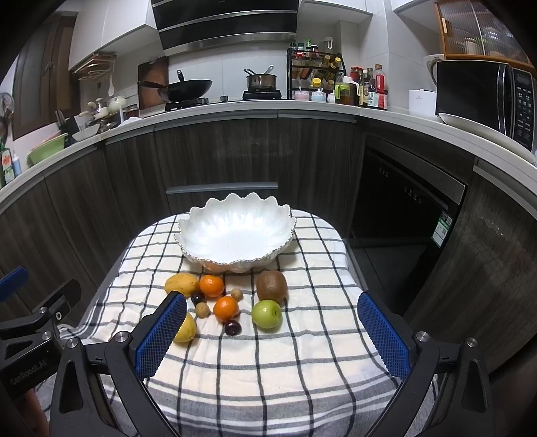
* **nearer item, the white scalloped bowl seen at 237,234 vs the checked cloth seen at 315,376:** the checked cloth
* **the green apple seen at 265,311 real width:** 0.048 meters
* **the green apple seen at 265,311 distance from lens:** 0.308 meters
